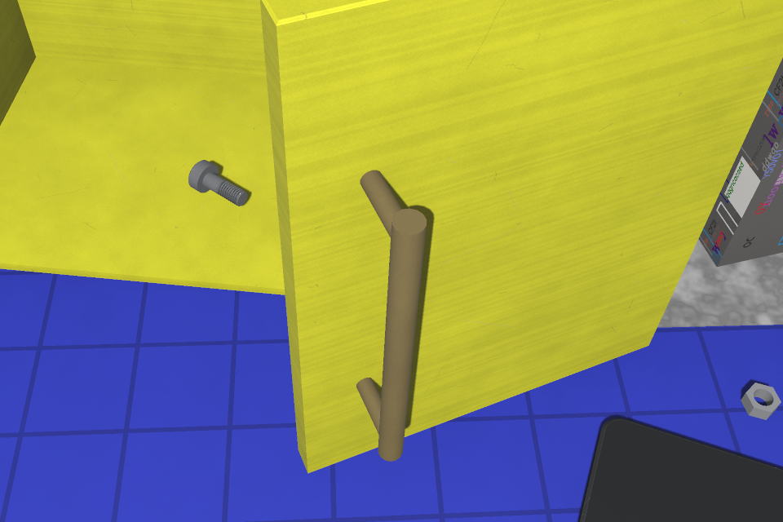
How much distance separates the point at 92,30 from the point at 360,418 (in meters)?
0.35

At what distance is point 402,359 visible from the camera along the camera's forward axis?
332 millimetres

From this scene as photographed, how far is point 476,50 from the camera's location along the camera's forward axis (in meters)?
0.28

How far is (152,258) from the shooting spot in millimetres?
529

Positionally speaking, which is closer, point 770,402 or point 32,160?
point 770,402

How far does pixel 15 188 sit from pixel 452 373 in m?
0.30

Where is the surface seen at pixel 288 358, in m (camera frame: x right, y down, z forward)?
(-0.056, 0.053, 0.498)

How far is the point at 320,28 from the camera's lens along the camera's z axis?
0.25m

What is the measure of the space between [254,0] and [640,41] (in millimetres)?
338

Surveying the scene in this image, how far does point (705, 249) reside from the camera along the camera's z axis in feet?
1.82

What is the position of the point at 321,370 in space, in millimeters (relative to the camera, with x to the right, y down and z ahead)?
(-29, 46, 384)

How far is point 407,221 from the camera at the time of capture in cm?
28.1

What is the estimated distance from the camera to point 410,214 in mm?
283

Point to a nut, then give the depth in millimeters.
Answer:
(764,395), 490 millimeters

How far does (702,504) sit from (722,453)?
3.2 cm

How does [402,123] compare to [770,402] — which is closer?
[402,123]

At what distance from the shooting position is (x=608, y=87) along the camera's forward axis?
32.2cm
